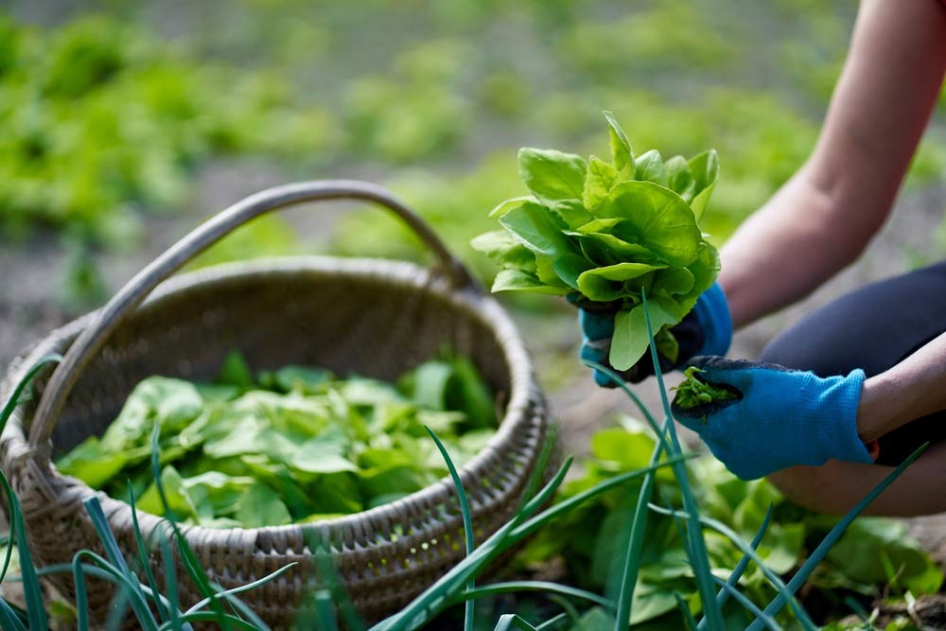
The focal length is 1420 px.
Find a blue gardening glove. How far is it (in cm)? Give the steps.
Position in the image: (775, 417)
Endpoints: (673, 406), (856, 425)
Apparent size = sqrt((856 - 673)^2 + (425 - 406)^2) = 184 px
Real size ≈ 15.2 cm
Depth = focal length * real size / apparent size = 1420 * 15.2 / 184 = 117.3 cm
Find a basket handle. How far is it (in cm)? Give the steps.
Position in the image: (200, 244)
Endpoints: (33, 418), (389, 191)
Apparent size = sqrt((389 - 33)^2 + (418 - 191)^2) = 422 px
Real size ≈ 38.8 cm
Depth = focal length * real size / apparent size = 1420 * 38.8 / 422 = 130.6 cm
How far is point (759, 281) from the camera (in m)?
1.409
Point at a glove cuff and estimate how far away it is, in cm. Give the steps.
Position in the image: (847, 413)
Endpoints: (842, 377), (844, 460)
Apparent size = sqrt((844 - 842)^2 + (460 - 377)^2) = 83 px
Real size ≈ 6.7 cm
Depth = focal length * real size / apparent size = 1420 * 6.7 / 83 = 114.6 cm
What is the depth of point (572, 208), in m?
1.180
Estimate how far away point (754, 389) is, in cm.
116.8
